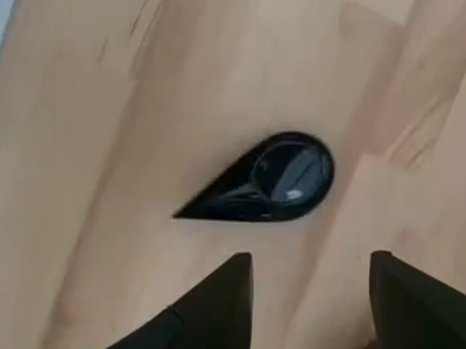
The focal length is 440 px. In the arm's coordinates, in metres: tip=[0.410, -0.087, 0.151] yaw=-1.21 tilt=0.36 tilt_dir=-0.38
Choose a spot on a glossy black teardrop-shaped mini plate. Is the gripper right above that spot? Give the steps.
Glossy black teardrop-shaped mini plate: at (273, 187)
Going straight down, the gripper lands at: (231, 215)
Gap right in the picture ≈ 0.024 m
Gap up in the picture ≈ 0.015 m
Picture right, in the arm's axes = (cos(yaw), sin(yaw)) = (cos(-1.21), sin(-1.21)) = (0.353, -0.936)
Picture up, in the arm's axes = (-sin(yaw), cos(yaw)) = (0.936, 0.353)
Move = gap right · picture right + gap up · picture up = 0.024 · (0.353, -0.936) + 0.015 · (0.936, 0.353) = (0.023, -0.017) m
Target = tip + move = (0.410, -0.087) + (0.023, -0.017) = (0.433, -0.104) m
Length of the move = √(0.023² + (-0.017)²) = 0.029 m
Lined up (within 0.02 m)? 0.029 ≥ 0.02, so no
